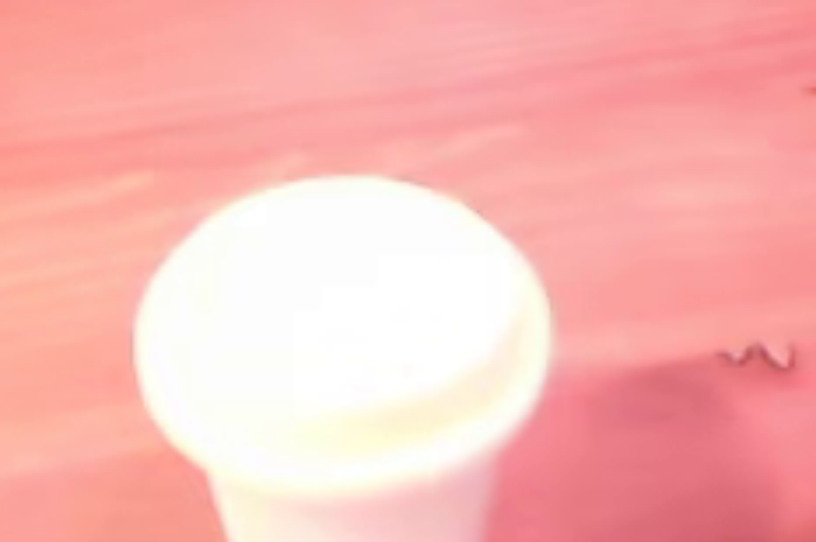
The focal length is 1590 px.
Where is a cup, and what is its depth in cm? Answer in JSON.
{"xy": [341, 337], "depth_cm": 13.7}
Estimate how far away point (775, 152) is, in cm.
22.0
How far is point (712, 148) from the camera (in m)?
0.221
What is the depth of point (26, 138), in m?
0.222
